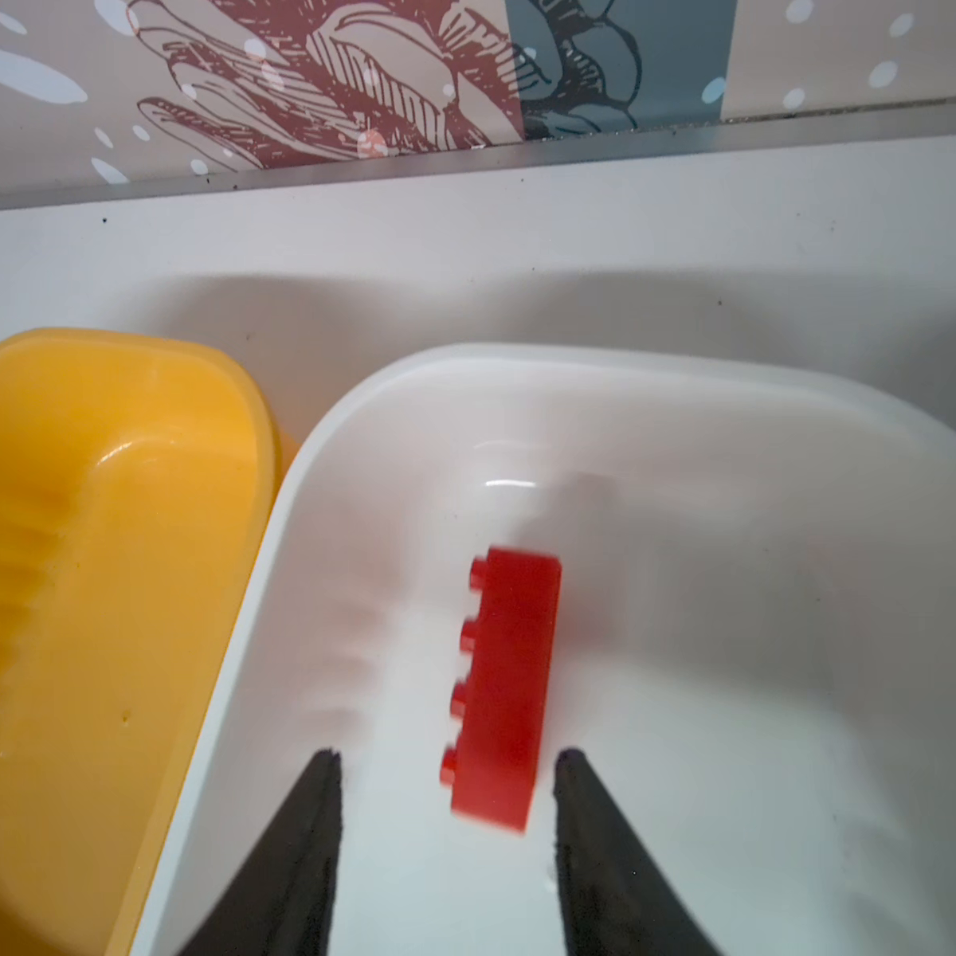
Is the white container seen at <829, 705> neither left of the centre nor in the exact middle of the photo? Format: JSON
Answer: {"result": "yes"}
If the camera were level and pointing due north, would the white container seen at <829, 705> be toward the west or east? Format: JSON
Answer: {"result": "east"}
